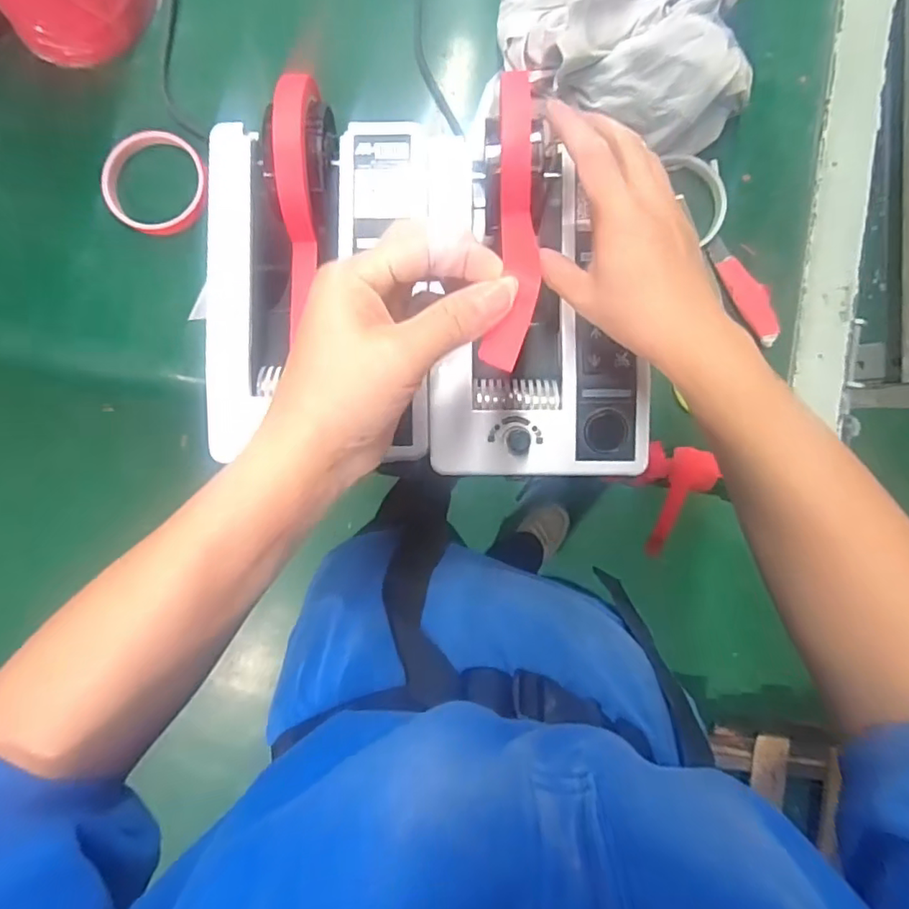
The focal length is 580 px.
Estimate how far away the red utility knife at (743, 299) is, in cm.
48.7
